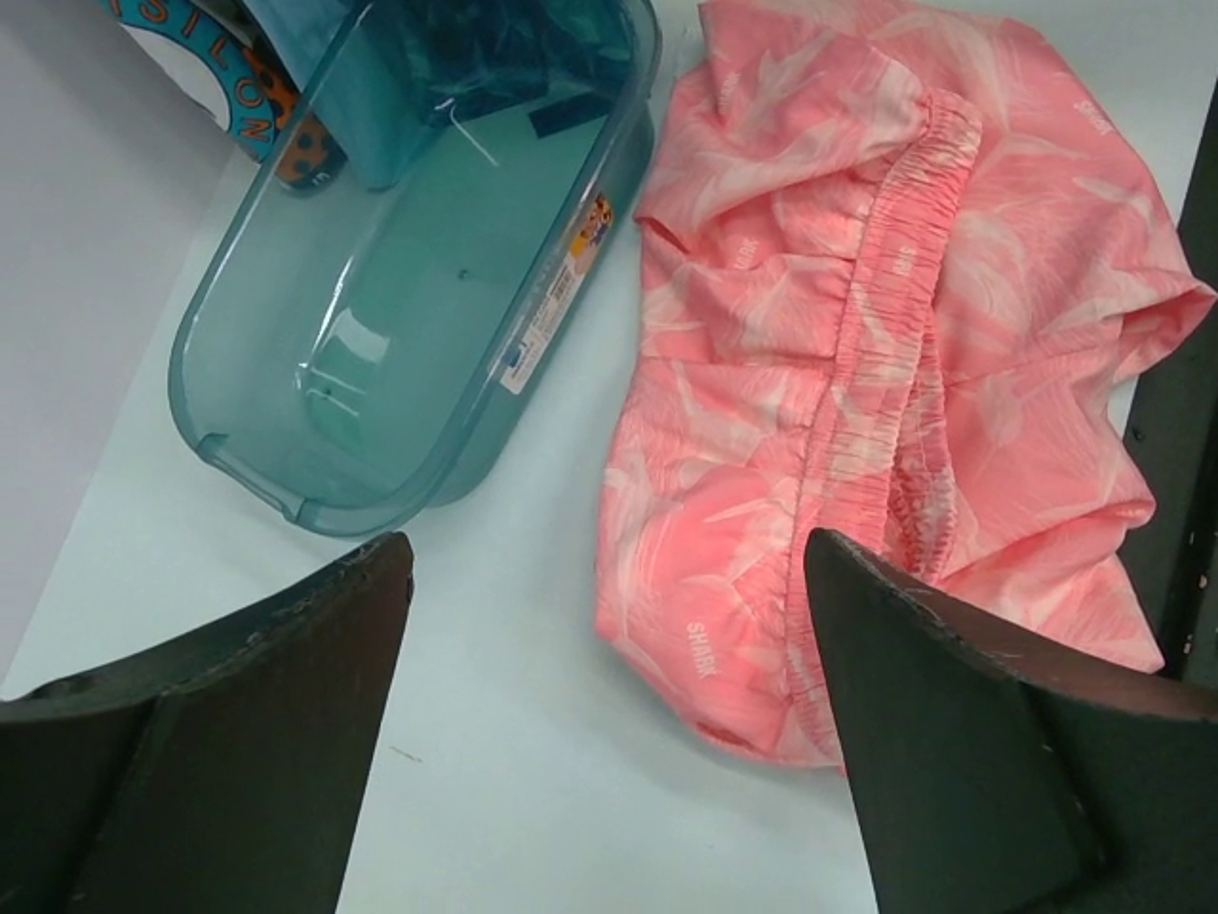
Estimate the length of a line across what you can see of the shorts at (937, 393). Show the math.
Physical size ≈ 23.2 cm
Edges: (639, 356), (1111, 416)
Size in pixels = sqrt((1111 - 639)^2 + (416 - 356)^2) = 476 px
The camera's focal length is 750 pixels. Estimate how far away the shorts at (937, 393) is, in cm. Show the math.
Depth = focal length * physical size / size in pixels = 750 * 23.2 / 476 = 36.6 cm
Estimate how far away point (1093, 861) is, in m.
0.064
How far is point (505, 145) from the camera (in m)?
0.527
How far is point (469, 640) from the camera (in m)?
0.444
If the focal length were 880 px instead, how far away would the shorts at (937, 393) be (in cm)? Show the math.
Depth = focal length * physical size / size in pixels = 880 * 23.2 / 476 = 42.9 cm
